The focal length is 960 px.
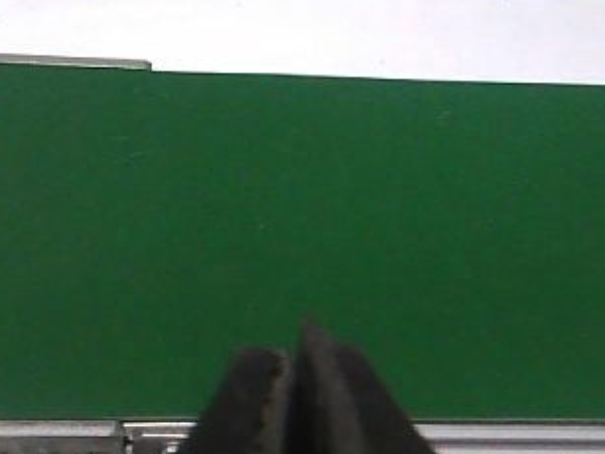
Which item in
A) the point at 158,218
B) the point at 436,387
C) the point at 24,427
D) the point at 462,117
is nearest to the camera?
the point at 24,427

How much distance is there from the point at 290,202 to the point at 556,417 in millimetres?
112

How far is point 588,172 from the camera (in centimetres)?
35.8

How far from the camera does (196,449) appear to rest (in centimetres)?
9.0

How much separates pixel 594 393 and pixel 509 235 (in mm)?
63

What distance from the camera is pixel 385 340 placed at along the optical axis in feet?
1.00

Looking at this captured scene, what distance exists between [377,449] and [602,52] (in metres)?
0.47

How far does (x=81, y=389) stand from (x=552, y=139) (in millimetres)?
197

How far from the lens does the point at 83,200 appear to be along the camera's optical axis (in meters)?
0.33

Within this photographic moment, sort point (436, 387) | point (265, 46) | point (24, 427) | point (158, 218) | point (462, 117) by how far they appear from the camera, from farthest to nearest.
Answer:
1. point (265, 46)
2. point (462, 117)
3. point (158, 218)
4. point (436, 387)
5. point (24, 427)

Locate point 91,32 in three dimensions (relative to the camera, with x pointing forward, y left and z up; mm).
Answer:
(484, 107, 98)

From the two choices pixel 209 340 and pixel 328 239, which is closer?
pixel 209 340

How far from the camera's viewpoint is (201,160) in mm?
344

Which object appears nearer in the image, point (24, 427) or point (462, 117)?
point (24, 427)

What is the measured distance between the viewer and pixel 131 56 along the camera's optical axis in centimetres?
47.6

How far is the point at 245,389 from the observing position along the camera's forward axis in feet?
0.33

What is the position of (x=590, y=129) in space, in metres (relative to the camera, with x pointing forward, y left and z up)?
(0.373, -0.111, 0.038)

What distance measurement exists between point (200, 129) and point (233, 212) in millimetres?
41

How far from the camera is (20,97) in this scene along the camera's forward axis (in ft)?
1.16

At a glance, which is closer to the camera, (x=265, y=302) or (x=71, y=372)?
(x=71, y=372)

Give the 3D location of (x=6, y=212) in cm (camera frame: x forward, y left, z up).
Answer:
(32.1, 9.8, 0.5)

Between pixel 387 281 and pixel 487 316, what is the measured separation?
3.4 cm

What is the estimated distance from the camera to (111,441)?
277mm
